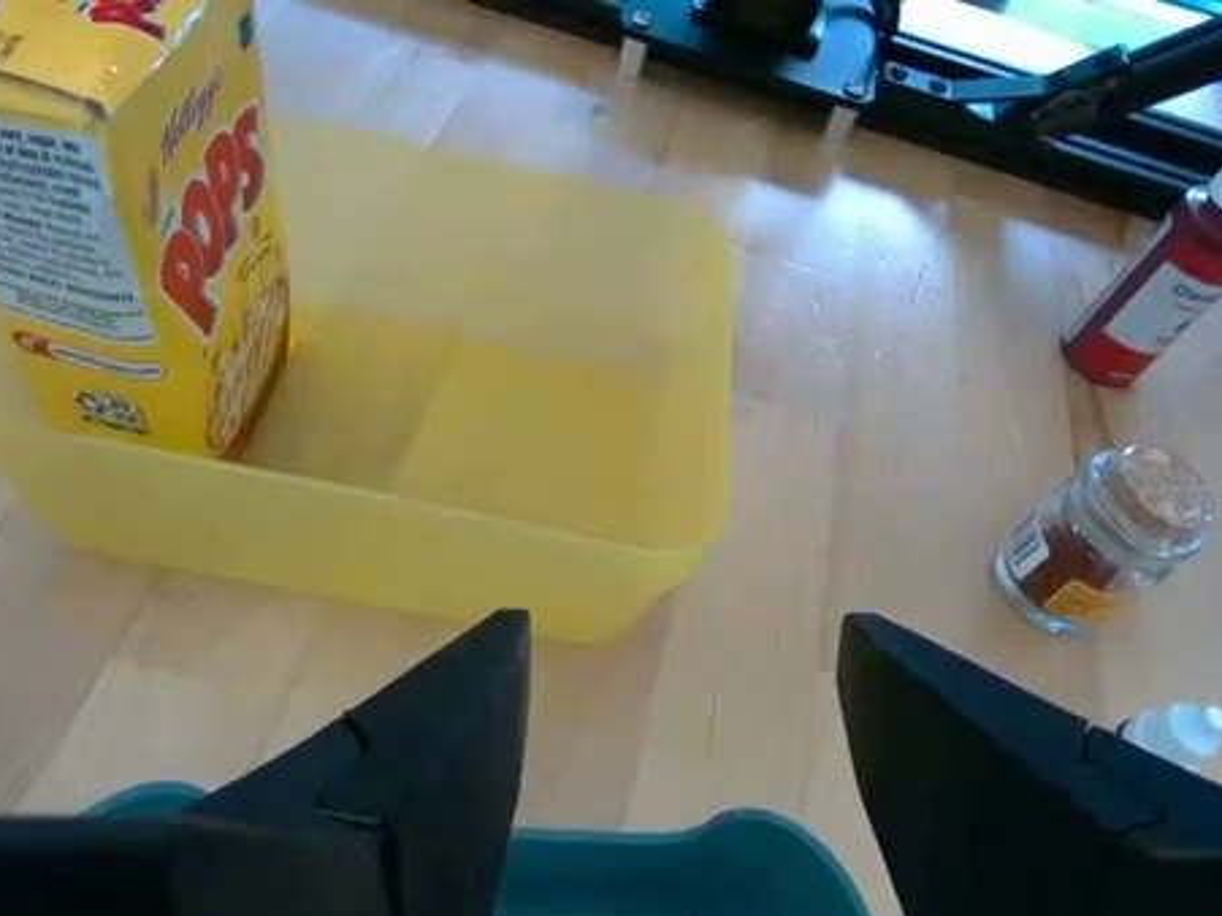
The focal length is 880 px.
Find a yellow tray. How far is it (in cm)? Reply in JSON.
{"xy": [480, 472], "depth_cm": 28.0}
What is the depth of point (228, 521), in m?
0.21
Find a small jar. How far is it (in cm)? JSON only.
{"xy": [1120, 524], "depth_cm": 25.1}
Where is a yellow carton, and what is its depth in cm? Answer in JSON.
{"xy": [79, 104], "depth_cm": 15.6}
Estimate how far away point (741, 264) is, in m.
0.36
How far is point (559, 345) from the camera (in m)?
0.31
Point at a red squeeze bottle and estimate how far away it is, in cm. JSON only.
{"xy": [1217, 234], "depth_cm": 30.5}
